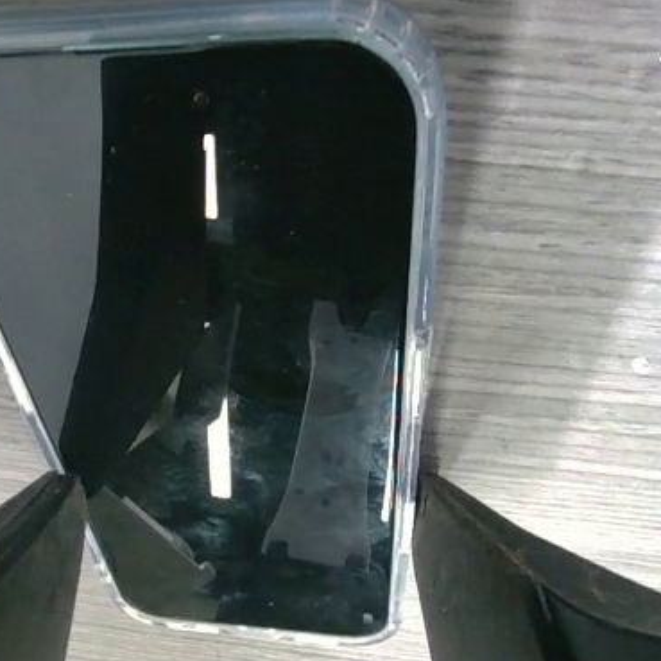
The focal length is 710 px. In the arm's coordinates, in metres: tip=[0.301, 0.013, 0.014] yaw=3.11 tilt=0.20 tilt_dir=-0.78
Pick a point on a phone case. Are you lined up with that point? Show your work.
Phone case: at (351, 17)
Spot straight below the gripper: (247, 484)
Gap right in the image ~ 0.014 m
Gap up in the image ~ 0.090 m
Image right, in the arm's axes = (cos(yaw), sin(yaw)) = (cos(3.11), sin(3.11)) = (-1.000, 0.032)
Image up, in the arm's axes = (-sin(yaw), cos(yaw)) = (-0.032, -1.000)
Move = gap right * image right + gap up * image up = 0.014 * (-1.000, 0.032) + 0.090 * (-0.032, -1.000) = (-0.017, -0.090) m
Goal = tip + move = (0.301, 0.013) + (-0.017, -0.090) = (0.284, -0.077) m
Distance to move = sqrt((-0.017)**2 + (-0.090)**2) = 0.092 m
Lined up (within 0.02 m)? 0.092 >= 0.02, so no
